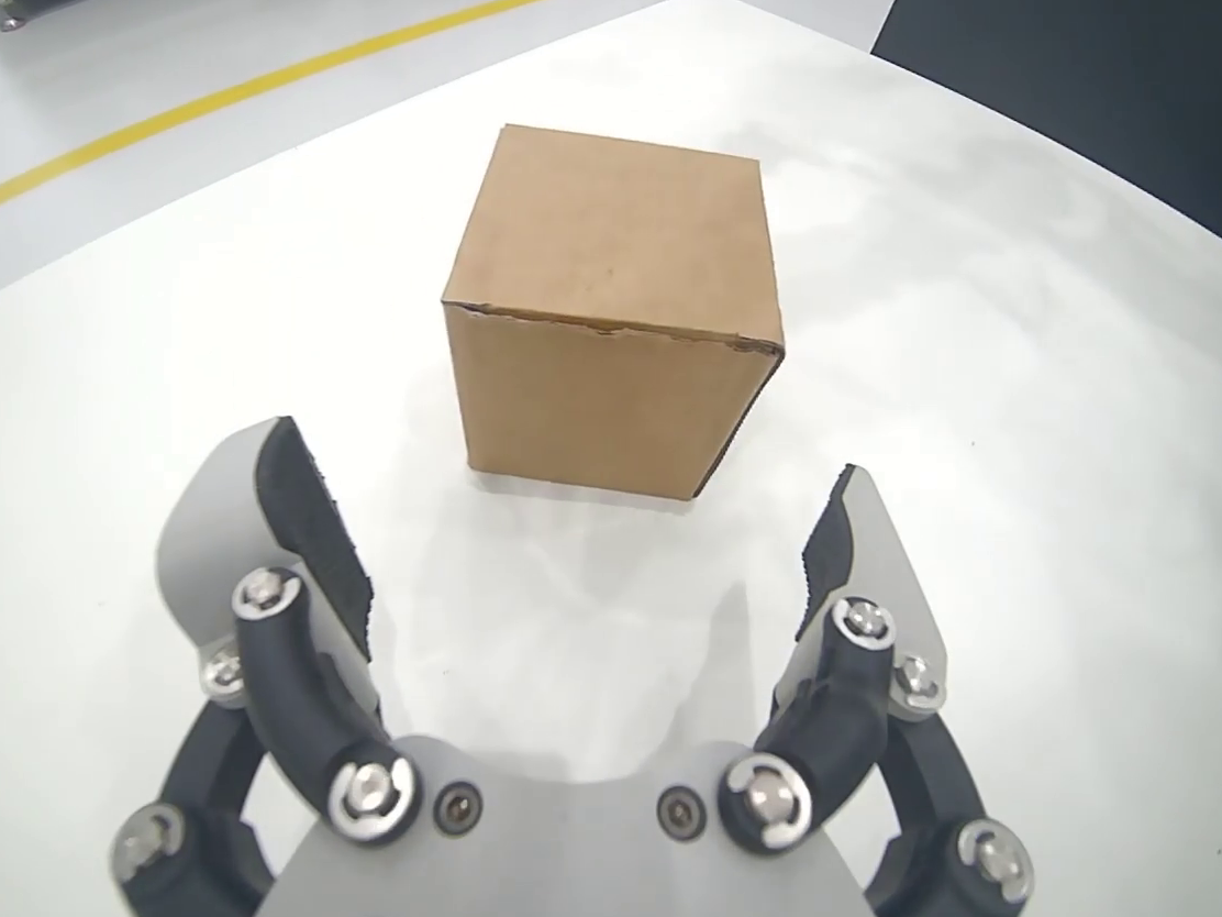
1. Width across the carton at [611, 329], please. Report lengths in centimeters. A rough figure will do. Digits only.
8
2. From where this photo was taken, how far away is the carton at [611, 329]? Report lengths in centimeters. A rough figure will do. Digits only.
13
